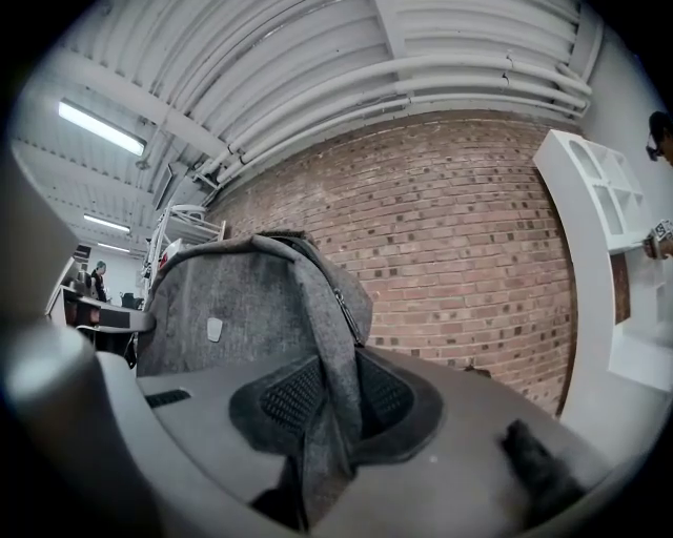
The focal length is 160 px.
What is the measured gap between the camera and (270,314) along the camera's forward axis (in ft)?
0.407

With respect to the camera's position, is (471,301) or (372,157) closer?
(471,301)

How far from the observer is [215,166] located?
48.97 inches

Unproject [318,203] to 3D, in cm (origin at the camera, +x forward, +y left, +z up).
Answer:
(107.6, 14.8, 47.1)

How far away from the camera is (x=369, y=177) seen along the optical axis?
0.948 meters

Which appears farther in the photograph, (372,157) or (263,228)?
(263,228)

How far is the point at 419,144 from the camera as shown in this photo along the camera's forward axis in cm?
84.4

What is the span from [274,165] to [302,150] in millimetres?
346

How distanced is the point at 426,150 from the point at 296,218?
1025 millimetres

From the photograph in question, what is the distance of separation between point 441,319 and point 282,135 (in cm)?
172.6

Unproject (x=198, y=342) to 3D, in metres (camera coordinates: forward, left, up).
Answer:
(0.125, 0.146, -0.076)

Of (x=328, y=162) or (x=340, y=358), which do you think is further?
(x=328, y=162)

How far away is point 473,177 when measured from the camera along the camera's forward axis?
68.2cm

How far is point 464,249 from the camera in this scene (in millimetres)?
671

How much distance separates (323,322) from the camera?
9.3 cm

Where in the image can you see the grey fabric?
(320,440)

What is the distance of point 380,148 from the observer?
0.953 metres

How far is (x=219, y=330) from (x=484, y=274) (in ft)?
3.142
